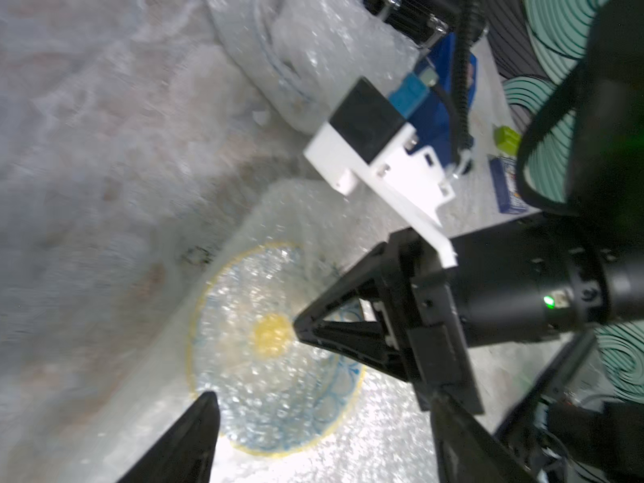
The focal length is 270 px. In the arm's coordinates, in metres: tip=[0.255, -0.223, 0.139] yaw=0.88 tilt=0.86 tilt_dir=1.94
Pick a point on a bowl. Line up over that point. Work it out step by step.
Bowl: pixel (261, 368)
Where the gripper would land: (254, 362)
Error right in the image ≈ 0.004 m
Error up in the image ≈ -0.003 m
Image right, in the arm's axes = (cos(yaw), sin(yaw)) = (cos(0.88), sin(0.88)) = (0.637, 0.771)
Image up, in the arm's axes = (-sin(yaw), cos(yaw)) = (-0.771, 0.637)
Move = error right × image right + error up × image up = 0.004 × (0.637, 0.771) + (-0.003) × (-0.771, 0.637) = (0.005, 0.001) m
Goal = tip + move = (0.255, -0.223) + (0.005, 0.001) = (0.260, -0.222) m
Length of the move = √(0.005² + 0.001²) = 0.005 m
Already lined up (within 0.02 m)? 0.005 < 0.02, so yes
